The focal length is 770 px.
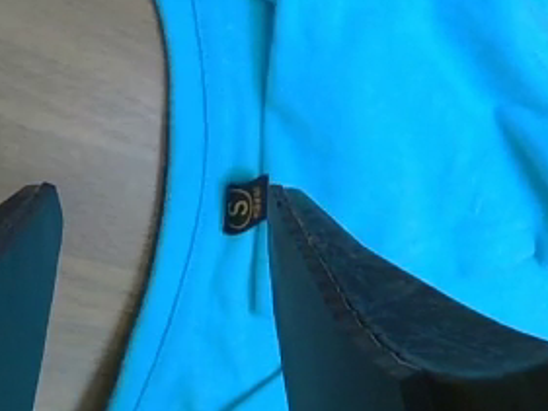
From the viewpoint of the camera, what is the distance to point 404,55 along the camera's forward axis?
270 mm

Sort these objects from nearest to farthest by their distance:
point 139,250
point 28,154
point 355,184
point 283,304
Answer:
1. point 283,304
2. point 28,154
3. point 139,250
4. point 355,184

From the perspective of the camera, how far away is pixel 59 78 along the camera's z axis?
21.2 cm

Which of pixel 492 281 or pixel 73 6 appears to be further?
pixel 492 281

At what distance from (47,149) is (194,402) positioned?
0.096 metres

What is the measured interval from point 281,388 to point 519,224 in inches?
4.82

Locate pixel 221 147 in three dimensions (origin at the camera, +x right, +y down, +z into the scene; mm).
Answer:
(-17, -19, 241)

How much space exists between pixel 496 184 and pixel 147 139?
0.149 m

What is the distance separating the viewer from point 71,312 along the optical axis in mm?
226

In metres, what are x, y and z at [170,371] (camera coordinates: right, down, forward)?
(-0.033, 0.052, 0.244)

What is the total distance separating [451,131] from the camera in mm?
290

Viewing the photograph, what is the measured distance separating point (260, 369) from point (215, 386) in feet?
0.058

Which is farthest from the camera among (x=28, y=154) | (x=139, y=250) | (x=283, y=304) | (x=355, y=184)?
(x=355, y=184)

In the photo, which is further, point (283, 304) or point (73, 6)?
point (73, 6)

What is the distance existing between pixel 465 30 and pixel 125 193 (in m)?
0.139

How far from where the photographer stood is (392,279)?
0.323ft

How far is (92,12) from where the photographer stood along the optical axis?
0.214 meters

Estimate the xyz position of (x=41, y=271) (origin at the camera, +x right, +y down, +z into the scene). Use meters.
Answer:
(-0.041, 0.012, 0.135)

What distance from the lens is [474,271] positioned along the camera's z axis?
317mm

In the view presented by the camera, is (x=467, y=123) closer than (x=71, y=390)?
No

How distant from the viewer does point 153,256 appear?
23.8 centimetres

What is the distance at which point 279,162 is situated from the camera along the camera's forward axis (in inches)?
10.01

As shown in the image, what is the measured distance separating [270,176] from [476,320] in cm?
16.6
